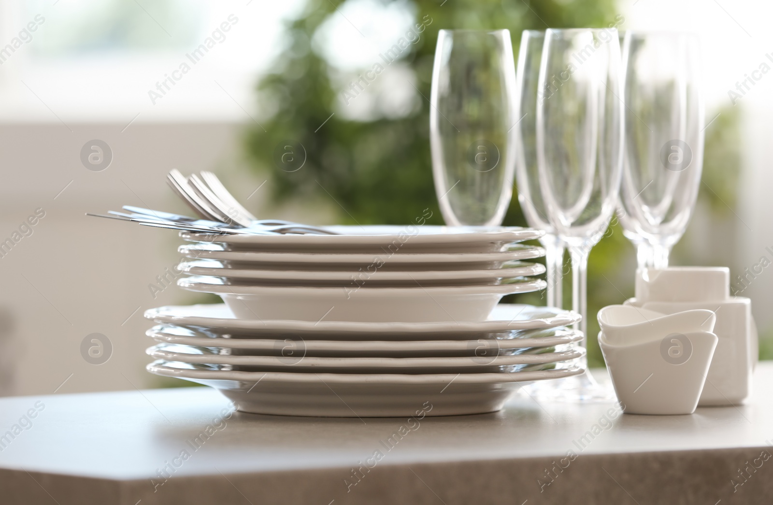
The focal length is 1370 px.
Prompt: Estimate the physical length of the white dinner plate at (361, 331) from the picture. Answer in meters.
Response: Around 0.253 m long.

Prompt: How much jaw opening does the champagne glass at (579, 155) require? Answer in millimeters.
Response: 55 mm or so.

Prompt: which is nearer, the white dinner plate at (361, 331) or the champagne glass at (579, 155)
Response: The white dinner plate is closest.

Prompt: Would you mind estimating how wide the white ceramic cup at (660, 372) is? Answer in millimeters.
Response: Approximately 60 mm.

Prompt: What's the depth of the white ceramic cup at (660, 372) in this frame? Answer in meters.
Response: Around 0.824 m.

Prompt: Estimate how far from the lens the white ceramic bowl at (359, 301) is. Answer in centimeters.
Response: About 81.7 cm from the camera.

